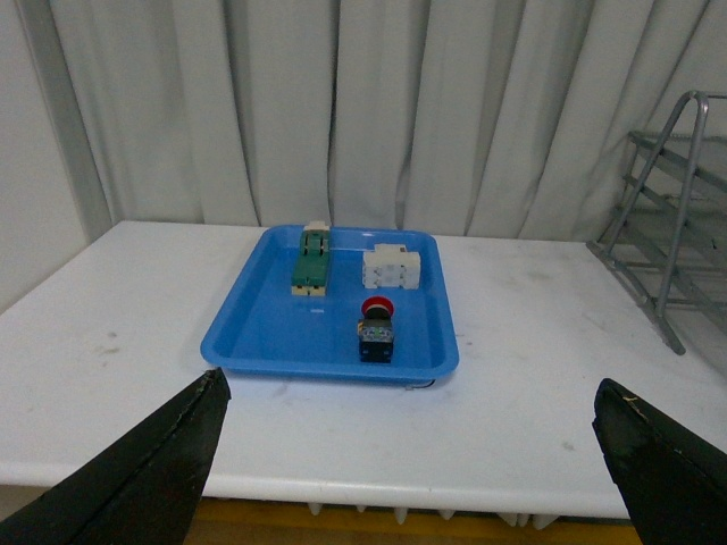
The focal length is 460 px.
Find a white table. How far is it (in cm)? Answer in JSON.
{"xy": [103, 376], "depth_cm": 45.7}
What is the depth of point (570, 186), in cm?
68.0
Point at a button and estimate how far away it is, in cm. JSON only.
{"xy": [376, 327], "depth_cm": 48.5}
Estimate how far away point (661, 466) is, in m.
0.079
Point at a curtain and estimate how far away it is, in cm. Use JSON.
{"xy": [341, 112], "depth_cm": 63.5}
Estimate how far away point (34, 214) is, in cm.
58.8
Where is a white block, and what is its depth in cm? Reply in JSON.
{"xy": [390, 268], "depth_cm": 59.5}
